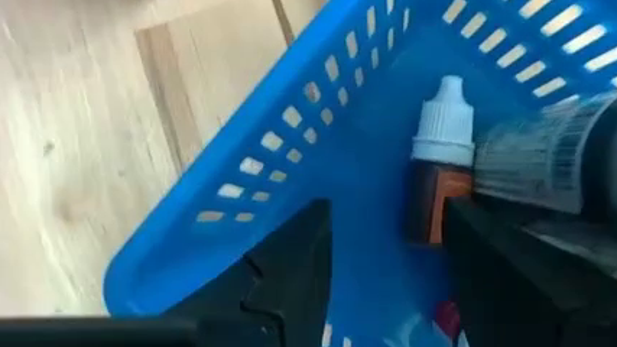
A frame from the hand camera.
Q: Range to the surface at <177, 229>? No need to be exact. Reply in plain English.
A: 9 centimeters, roughly.
Q: 20 centimeters: is the surface at <523, 156> farther than that from the camera?
A: No
Q: The surface at <585, 153> — depth? No need to be exact. Reply in plain English.
A: Somewhere near 7 centimeters.
Q: By how much does the camera's distance to the surface at <366, 198> exceed its distance to the surface at <603, 289>? No need to be exact. Reply in plain English.
A: My estimate is 8 centimeters.
Q: Is the gap between the camera and the surface at <431, 12> smaller than 30 centimeters?
A: Yes
Q: How far would I have to move to get from the surface at <585, 153> to the surface at <204, 45> in a straight line? No need to be exact. Reply in plain English.
A: Somewhere around 11 centimeters.
